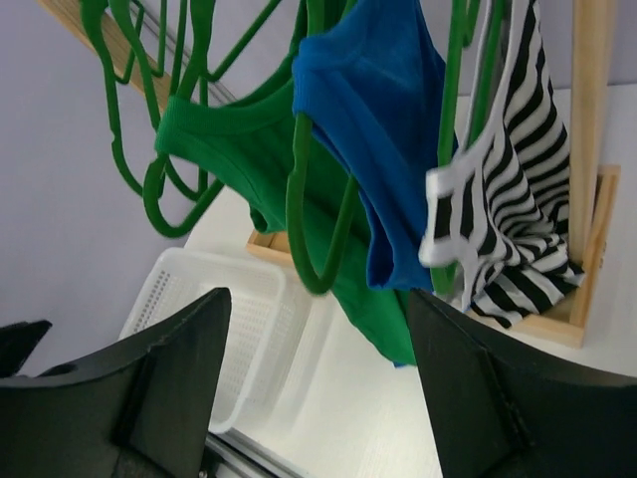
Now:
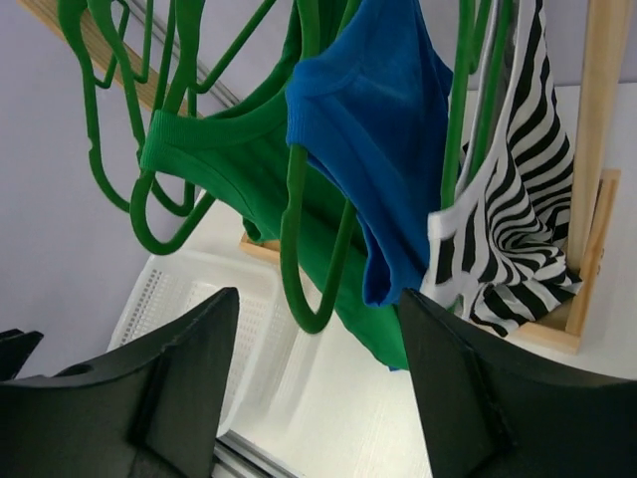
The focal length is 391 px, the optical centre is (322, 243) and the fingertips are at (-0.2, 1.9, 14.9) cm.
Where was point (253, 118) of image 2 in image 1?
[261, 107]
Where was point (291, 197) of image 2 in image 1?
[296, 162]
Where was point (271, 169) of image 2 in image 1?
[278, 159]
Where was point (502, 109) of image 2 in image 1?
[498, 90]
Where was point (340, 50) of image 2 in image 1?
[344, 31]
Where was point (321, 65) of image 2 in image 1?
[327, 42]
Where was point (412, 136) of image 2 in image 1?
[413, 122]
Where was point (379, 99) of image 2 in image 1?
[381, 80]
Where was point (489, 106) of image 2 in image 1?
[485, 86]
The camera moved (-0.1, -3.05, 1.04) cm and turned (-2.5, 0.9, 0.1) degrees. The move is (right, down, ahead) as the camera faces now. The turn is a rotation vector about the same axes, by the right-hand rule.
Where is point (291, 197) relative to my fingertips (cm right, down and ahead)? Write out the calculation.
Match in image 1: (296, 162)
Lens distortion: small
Corrected for the turn = (296, 162) rotated by (2.5, -0.9, -0.1) degrees = (289, 144)
Disparity in y = 144 - 197 = -53 px
Pixels from centre = 144 - 243 = -99 px
Depth = (focal length * move down - pixels from centre * move ahead) / disparity = (391 * (-3.05) - (-99) * 1.04) / (-53) = (-1192.55 - (-102.96)) / (-53) = -1089.59 / (-53) = 20.6 cm
Right of the camera = (x - centre x) * depth / focal length = (291 - 322) * 20.6 / 391 = -1.6 cm
Down from the camera = (y - centre y) * depth / focal length = (197 - 243) * 20.6 / 391 = -2.4 cm
Offset = (right, down, depth) - fingertips = (-1.6, -2.4, 20.6) - (-0.2, 1.9, 14.9) = (-1.4, -4.3, 5.7) cm
Would closing now pinch that exact spot? no
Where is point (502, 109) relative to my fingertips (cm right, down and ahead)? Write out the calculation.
Match in image 1: (498, 90)
Lens distortion: small
Corrected for the turn = (498, 90) rotated by (2.5, -0.9, -0.1) degrees = (494, 71)
Disparity in y = 71 - 109 = -38 px
Pixels from centre = 71 - 243 = -172 px
Depth = (focal length * move down - pixels from centre * move ahead) / disparity = (391 * (-3.05) - (-172) * 1.04) / (-38) = (-1192.55 - (-178.88)) / (-38) = -1013.67 / (-38) = 26.7 cm
Right of the camera ~ 12.4 cm
Down from the camera ~ -9.2 cm
Offset = (right, down, depth) - fingertips = (12.4, -9.2, 26.7) - (-0.2, 1.9, 14.9) = (12.6, -11.1, 11.8) cm
Would closing now pinch that exact spot? no
